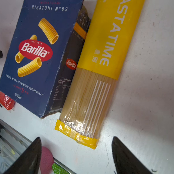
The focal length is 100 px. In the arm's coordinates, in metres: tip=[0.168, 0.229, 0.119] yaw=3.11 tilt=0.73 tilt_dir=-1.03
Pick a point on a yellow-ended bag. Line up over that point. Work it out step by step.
Yellow-ended bag: at (99, 75)
Where the gripper would land: (95, 122)
Error right in the picture ~ 0.011 m
Error up in the picture ~ 0.078 m
Picture right, in the arm's axes = (cos(yaw), sin(yaw)) = (cos(3.11), sin(3.11)) = (-1.000, 0.032)
Picture up, in the arm's axes = (-sin(yaw), cos(yaw)) = (-0.032, -1.000)
Move = error right * picture right + error up * picture up = 0.011 * (-1.000, 0.032) + 0.078 * (-0.032, -1.000) = (-0.013, -0.078) m
Target = tip + move = (0.168, 0.229) + (-0.013, -0.078) = (0.155, 0.151) m
Distance to move = sqrt((-0.013)**2 + (-0.078)**2) = 0.079 m
Lined up before the move (within 0.02 m)? 0.079 >= 0.02, so no
